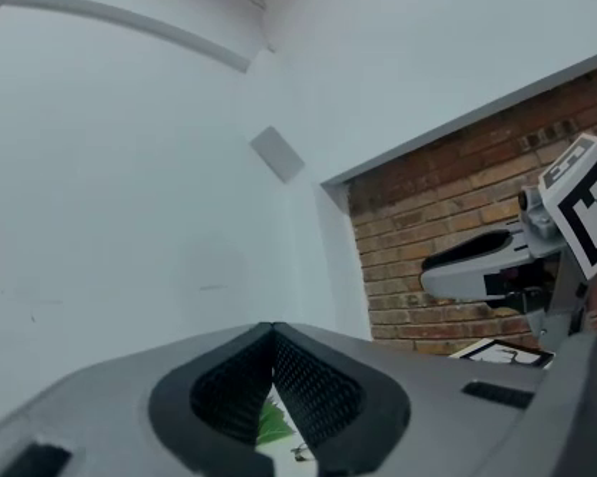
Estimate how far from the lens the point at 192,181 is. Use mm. around 634 mm
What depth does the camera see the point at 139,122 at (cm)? around 52.2 cm
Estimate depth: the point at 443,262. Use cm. around 20.8 cm
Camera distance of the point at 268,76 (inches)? around 33.1 in
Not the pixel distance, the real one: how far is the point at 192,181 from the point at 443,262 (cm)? around 68.6 cm
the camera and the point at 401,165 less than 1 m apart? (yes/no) yes
